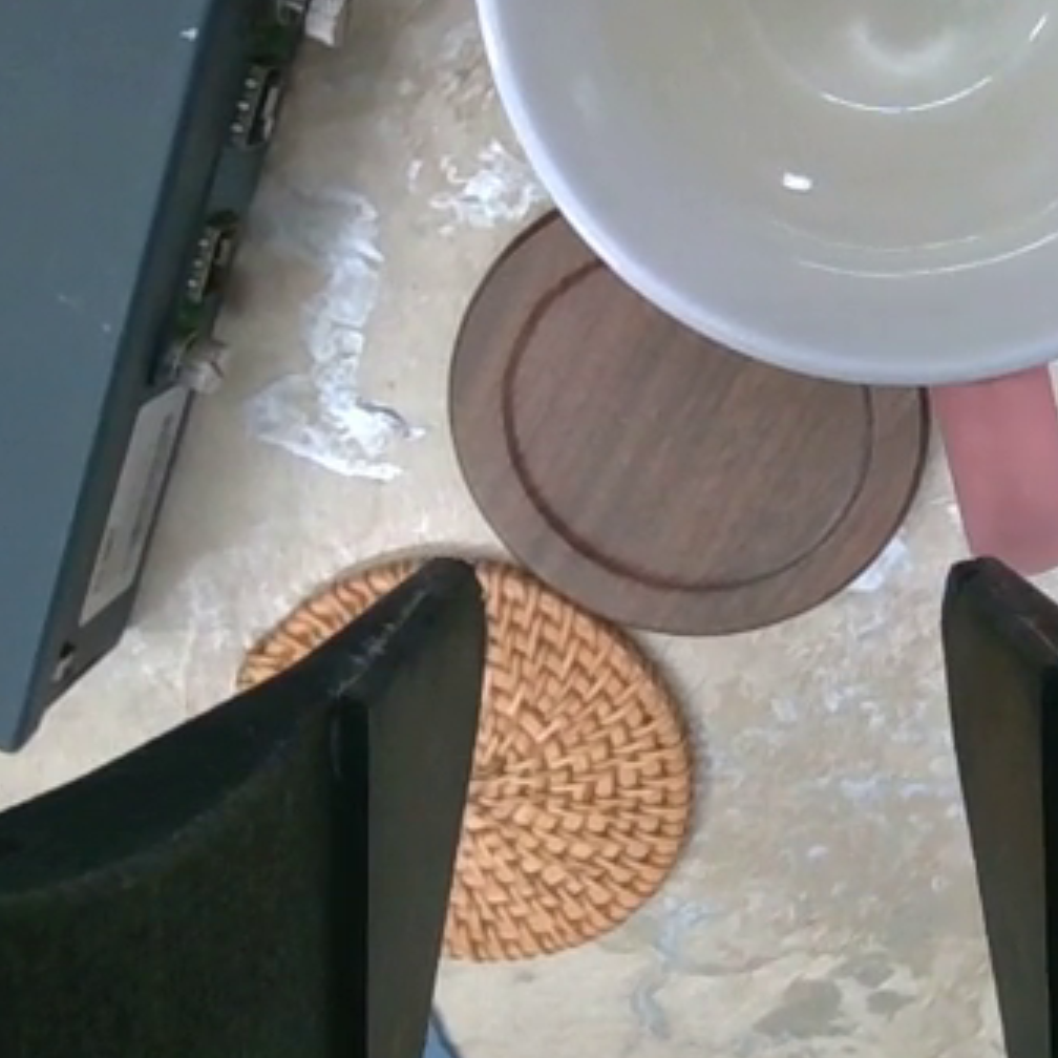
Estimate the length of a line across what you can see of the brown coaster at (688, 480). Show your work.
Actual size ≈ 8.8 cm
Edge pixels: (454, 355), (874, 556)
Apparent size = √((874 − 454)² + (556 − 355)²) = 466 px
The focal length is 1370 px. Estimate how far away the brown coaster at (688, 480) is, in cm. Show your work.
Depth = focal length × actual size ÷ apparent size = 1370 × 8.8 ÷ 466 = 25.9 cm
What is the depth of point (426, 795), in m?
0.12
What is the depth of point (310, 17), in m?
0.22
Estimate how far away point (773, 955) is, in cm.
30.3
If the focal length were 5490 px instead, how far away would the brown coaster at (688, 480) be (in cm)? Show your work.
Depth = focal length × actual size ÷ apparent size = 5490 × 8.8 ÷ 466 = 103.7 cm
